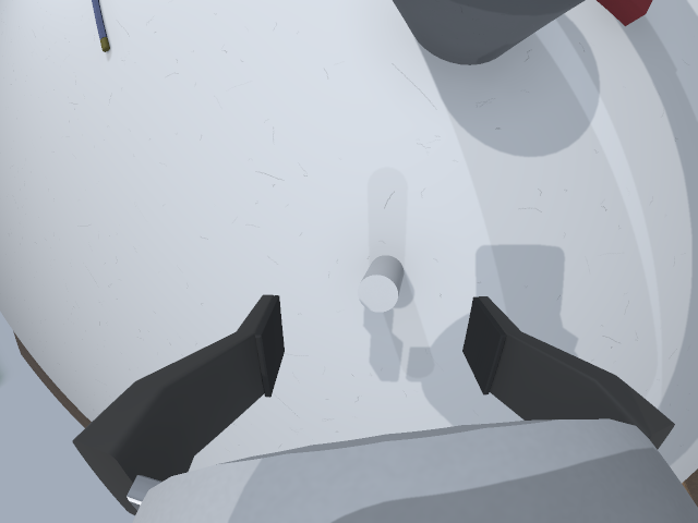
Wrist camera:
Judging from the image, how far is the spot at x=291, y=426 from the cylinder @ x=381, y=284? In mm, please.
185 millimetres
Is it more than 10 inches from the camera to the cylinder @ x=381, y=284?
no
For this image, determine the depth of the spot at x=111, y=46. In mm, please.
189 millimetres
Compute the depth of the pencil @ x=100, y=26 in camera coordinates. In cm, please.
17.8 centimetres
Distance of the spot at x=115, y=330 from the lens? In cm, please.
29.9 centimetres
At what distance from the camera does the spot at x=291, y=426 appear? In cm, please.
26.6 centimetres
